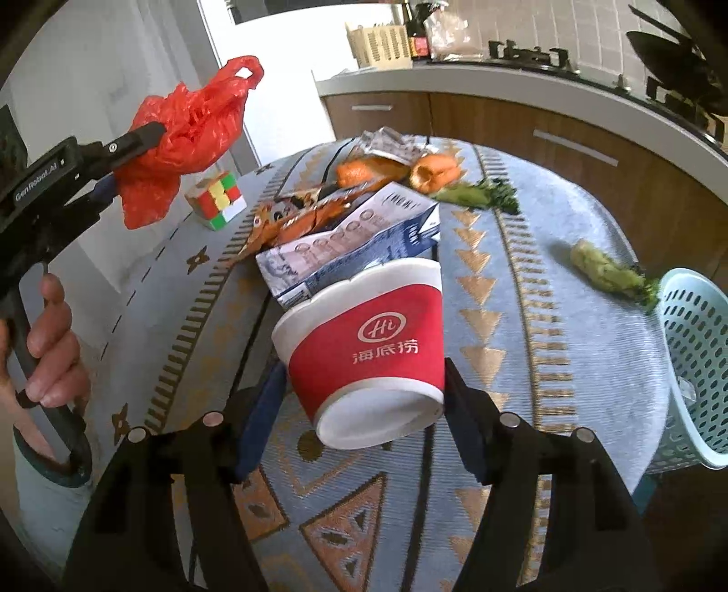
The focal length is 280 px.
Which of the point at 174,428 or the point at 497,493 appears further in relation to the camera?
the point at 174,428

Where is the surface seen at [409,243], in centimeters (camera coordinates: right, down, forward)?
(3.4, -3.8, 20.0)

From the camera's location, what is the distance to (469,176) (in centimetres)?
26.4

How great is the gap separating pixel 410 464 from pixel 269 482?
0.08 metres

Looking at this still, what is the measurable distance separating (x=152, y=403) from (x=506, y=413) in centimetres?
24.8

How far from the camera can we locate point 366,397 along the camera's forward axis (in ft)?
0.29

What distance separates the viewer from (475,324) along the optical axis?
0.537 ft

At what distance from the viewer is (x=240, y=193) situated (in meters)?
0.31

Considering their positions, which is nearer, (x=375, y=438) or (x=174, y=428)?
(x=375, y=438)

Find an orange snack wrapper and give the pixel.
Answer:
(296, 213)

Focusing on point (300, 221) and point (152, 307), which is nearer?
point (300, 221)

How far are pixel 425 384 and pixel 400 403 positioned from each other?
0.038 ft

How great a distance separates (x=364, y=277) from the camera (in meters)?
0.11

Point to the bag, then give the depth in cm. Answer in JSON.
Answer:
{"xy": [191, 132], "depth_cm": 12.6}

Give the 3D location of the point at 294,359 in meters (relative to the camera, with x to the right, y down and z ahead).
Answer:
(-0.028, 0.026, 0.110)

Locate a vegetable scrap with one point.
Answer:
(605, 269)

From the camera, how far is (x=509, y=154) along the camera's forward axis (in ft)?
1.27

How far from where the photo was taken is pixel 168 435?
6.7cm

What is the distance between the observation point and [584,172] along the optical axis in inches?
11.47

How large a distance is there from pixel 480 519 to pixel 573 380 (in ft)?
0.31

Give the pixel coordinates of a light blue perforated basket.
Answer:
(696, 364)

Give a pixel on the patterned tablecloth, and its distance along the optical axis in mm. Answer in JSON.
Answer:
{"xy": [546, 364], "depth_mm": 137}
